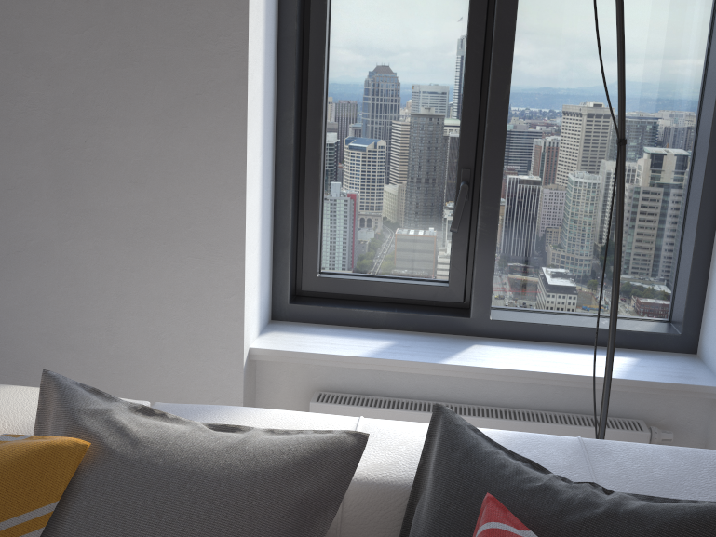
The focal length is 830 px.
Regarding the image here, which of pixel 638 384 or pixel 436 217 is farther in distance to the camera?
pixel 436 217

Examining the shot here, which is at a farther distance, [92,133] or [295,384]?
[295,384]

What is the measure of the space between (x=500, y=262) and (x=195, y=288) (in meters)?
0.96

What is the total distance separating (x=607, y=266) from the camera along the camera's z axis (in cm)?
257

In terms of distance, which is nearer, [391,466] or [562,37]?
[391,466]

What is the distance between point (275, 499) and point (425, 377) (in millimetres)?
1230

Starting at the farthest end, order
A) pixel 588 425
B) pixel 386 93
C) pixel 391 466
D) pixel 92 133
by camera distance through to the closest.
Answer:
pixel 386 93
pixel 588 425
pixel 92 133
pixel 391 466

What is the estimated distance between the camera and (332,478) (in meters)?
1.25

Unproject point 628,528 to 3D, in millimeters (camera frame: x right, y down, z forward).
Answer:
(347, 332, 1050)

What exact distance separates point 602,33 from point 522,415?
114 cm

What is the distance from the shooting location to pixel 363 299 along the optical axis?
2.66 m

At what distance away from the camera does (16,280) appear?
2.31 meters

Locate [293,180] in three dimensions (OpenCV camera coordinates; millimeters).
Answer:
(-196, -269, 2519)

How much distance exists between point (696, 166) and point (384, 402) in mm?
1152

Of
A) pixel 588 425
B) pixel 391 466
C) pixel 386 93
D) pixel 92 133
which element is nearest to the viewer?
pixel 391 466

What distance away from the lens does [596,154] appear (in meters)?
2.50

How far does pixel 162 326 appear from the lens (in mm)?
2286

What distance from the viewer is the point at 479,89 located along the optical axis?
96.6 inches

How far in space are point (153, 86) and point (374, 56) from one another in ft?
2.33

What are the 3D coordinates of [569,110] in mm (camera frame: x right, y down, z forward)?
(633, -474, 2482)

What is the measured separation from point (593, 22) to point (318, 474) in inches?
68.2

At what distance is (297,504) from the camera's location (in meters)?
1.21

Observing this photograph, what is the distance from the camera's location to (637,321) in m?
2.58
